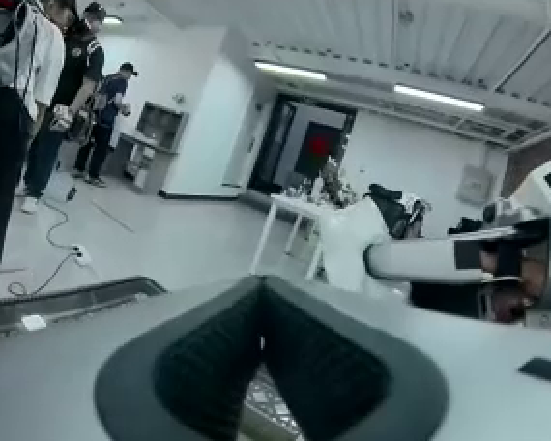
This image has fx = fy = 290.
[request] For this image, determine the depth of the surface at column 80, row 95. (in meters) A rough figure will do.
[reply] 1.76
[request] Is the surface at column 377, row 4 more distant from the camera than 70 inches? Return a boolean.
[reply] true
